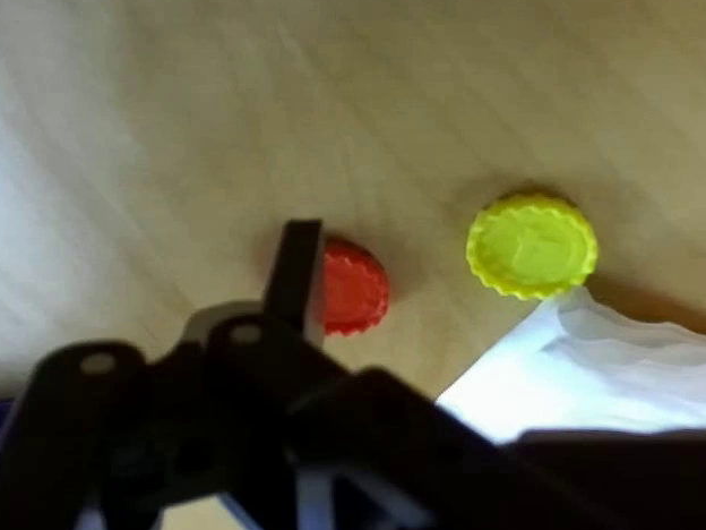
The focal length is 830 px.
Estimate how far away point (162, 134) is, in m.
0.205
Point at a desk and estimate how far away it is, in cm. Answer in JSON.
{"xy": [457, 14], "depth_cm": 17.5}
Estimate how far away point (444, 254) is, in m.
0.218
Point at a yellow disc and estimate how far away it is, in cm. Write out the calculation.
Location: (532, 245)
Endpoints: (465, 246), (597, 246)
Apparent size = 597 - 465 = 132 px
Physical size: about 3.2 cm
Distance = focal length * physical size / apparent size = 830 * 3.2 / 132 = 20.1 cm
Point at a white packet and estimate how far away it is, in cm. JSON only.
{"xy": [662, 375], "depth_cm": 20.9}
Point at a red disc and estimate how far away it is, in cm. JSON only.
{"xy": [354, 289], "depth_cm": 22.4}
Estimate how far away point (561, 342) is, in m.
0.206
